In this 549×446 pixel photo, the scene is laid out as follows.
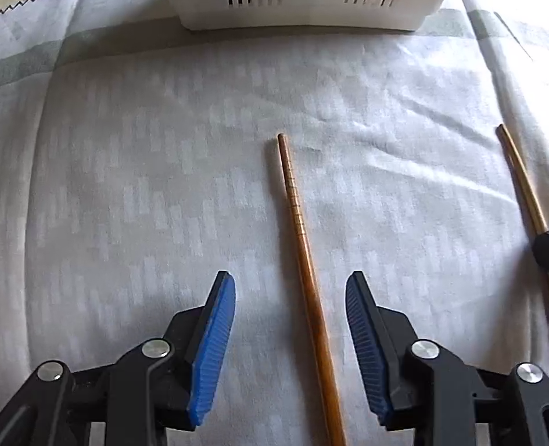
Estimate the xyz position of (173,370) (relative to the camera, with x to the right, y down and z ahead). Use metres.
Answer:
(-0.023, 0.034, 0.076)

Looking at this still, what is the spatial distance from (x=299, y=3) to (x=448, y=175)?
106 mm

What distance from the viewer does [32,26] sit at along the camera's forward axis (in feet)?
0.54

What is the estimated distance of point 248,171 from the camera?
0.15m

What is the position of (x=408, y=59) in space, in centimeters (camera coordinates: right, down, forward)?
(6.8, -8.3, 16.0)

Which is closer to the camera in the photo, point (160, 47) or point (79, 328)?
point (79, 328)

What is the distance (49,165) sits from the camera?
148mm

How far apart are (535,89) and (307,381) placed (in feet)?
0.66

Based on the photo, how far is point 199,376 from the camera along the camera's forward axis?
7.4cm

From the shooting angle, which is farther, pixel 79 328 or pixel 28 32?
pixel 28 32

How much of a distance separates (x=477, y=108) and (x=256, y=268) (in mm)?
136

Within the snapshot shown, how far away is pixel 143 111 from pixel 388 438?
0.604 feet

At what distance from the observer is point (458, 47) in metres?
0.16

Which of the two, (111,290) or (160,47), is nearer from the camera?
(111,290)

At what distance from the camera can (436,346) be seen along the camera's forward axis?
7.6cm

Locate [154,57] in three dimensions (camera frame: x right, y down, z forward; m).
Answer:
(-0.061, -0.082, 0.159)

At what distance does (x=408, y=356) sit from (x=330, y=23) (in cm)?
15.7

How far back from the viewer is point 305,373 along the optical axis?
5.33 inches

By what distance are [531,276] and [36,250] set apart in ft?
0.78

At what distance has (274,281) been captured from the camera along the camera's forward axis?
14.2 centimetres

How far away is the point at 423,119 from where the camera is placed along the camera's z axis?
6.07 inches
